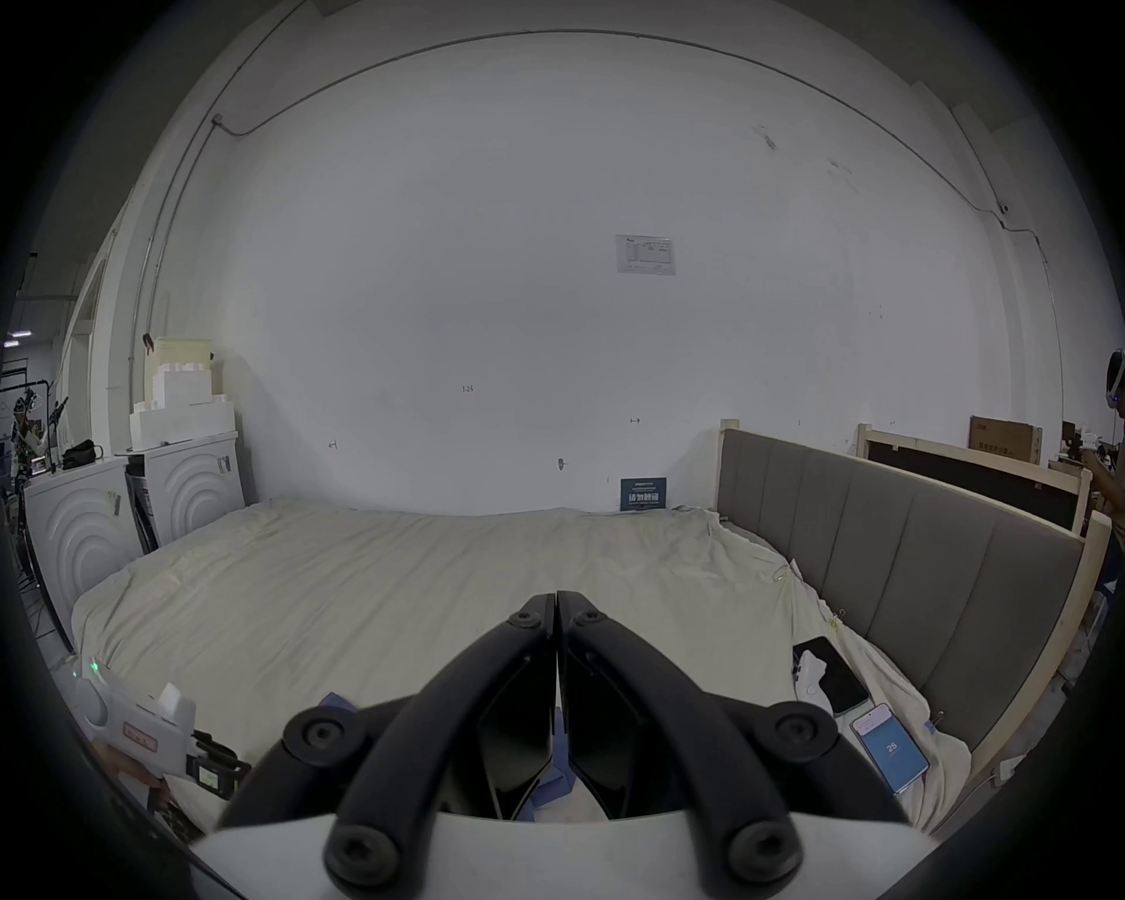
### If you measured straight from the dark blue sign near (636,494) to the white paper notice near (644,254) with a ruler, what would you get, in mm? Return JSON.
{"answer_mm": 922}

